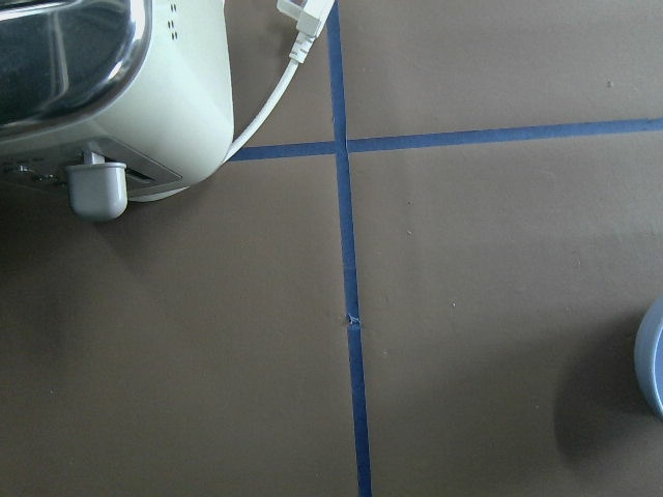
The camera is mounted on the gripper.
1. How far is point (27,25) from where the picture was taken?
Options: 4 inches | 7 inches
7 inches
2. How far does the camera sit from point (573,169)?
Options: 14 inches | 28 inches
14 inches
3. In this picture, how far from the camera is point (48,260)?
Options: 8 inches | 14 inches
14 inches
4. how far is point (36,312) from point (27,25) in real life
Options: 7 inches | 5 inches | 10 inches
10 inches
